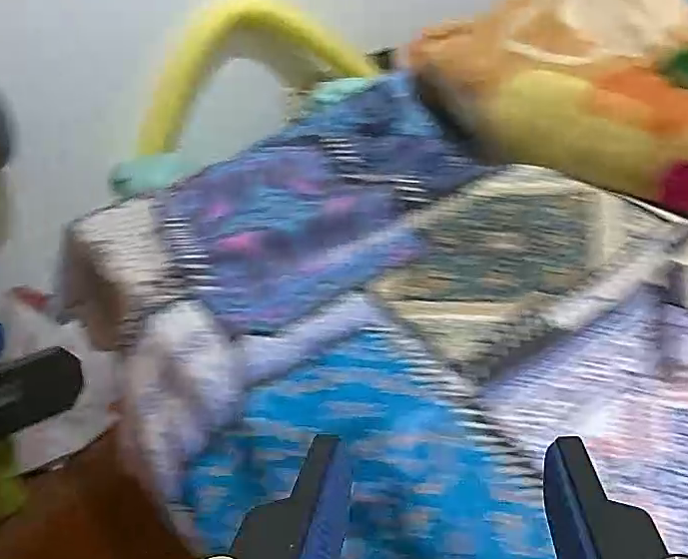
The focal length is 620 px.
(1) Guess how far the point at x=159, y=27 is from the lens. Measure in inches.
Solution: 45.1 in
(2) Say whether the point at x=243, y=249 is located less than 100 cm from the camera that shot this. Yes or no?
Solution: Yes
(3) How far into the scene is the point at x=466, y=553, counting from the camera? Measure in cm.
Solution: 30.5 cm
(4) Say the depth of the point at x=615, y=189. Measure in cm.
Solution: 55.1 cm
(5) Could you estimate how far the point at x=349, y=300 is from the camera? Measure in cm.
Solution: 48.8 cm
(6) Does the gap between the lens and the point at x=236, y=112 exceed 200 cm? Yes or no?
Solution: No
